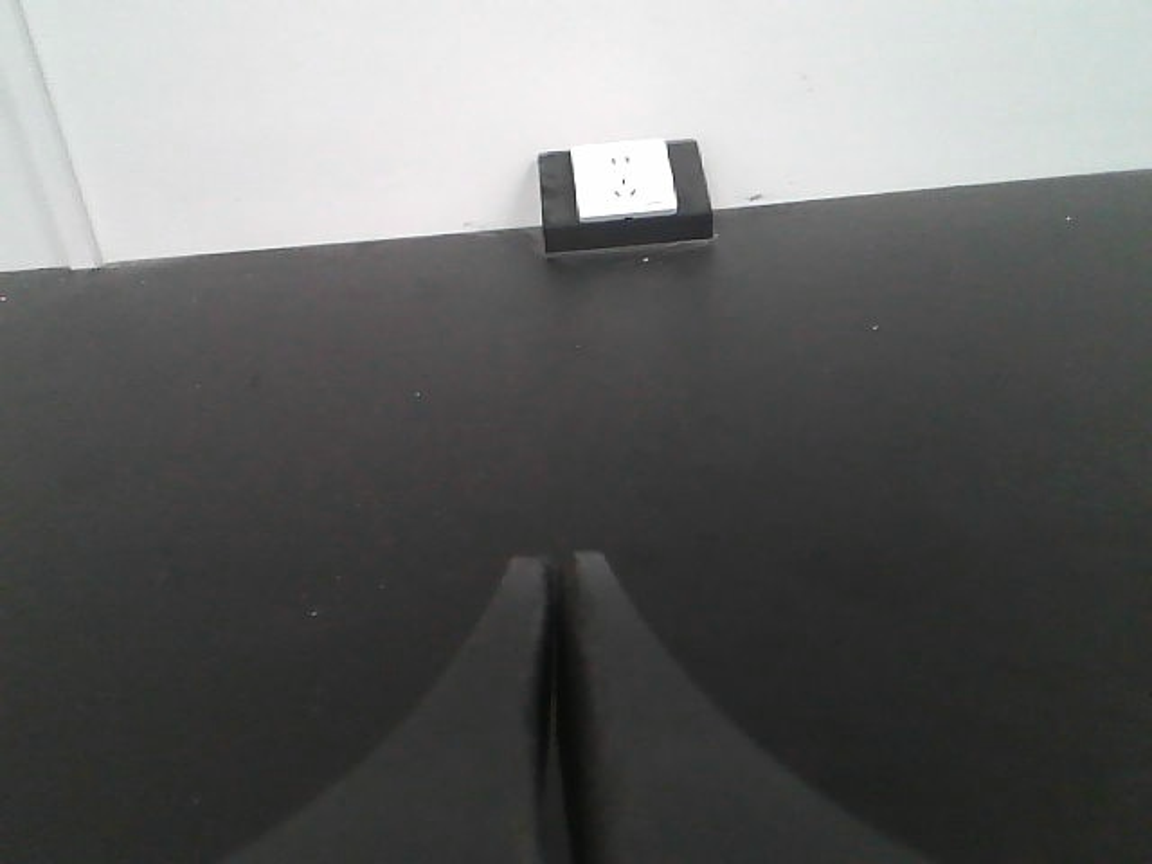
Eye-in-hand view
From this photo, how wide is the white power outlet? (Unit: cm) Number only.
8.5

